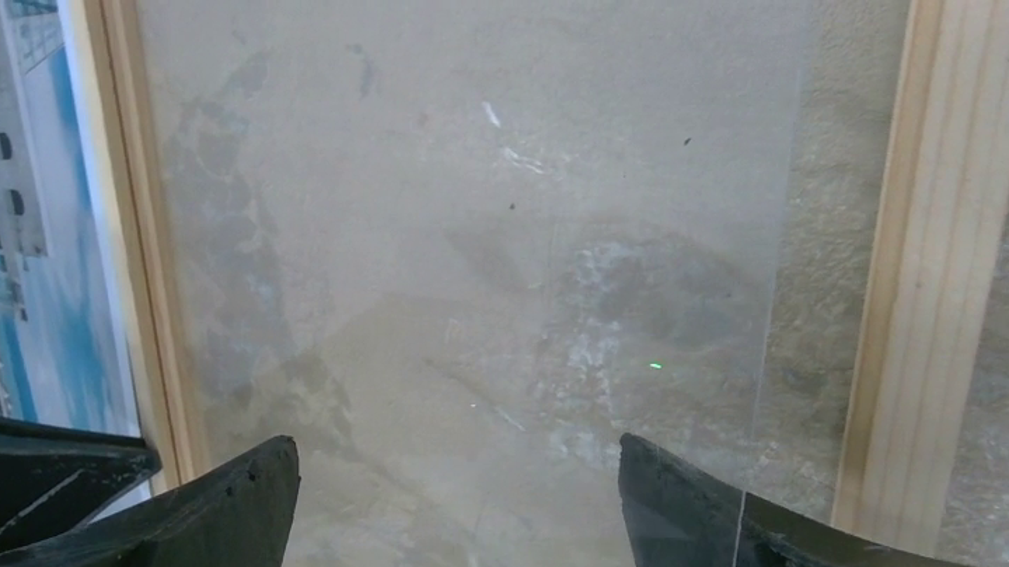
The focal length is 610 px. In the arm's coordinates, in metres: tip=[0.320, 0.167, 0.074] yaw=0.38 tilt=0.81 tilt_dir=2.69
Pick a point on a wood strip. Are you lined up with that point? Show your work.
Wood strip: at (974, 38)
Spot straight below the gripper: (563, 389)
Offset right in the image ≈ 0.087 m
Offset up in the image ≈ 0.092 m
Image right, in the arm's axes = (cos(yaw), sin(yaw)) = (cos(0.38), sin(0.38)) = (0.929, 0.371)
Image up, in the arm's axes = (-sin(yaw), cos(yaw)) = (-0.371, 0.929)
Move = offset right × image right + offset up × image up = 0.087 × (0.929, 0.371) + 0.092 × (-0.371, 0.929) = (0.047, 0.118) m
Goal = tip + move = (0.320, 0.167) + (0.047, 0.118) = (0.367, 0.285) m
Length of the move = √(0.047² + 0.118²) = 0.127 m
Lined up (within 0.02 m)? 0.127 ≥ 0.02, so no
